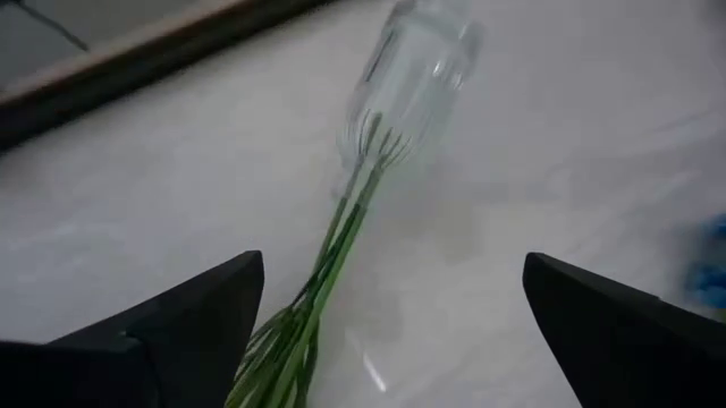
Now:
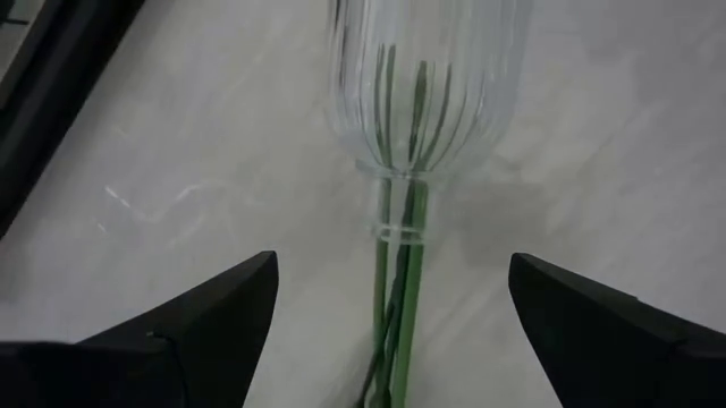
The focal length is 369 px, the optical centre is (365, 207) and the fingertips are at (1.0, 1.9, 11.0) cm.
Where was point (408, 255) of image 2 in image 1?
[355, 217]
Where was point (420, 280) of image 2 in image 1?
[355, 236]
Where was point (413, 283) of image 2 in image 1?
[351, 237]
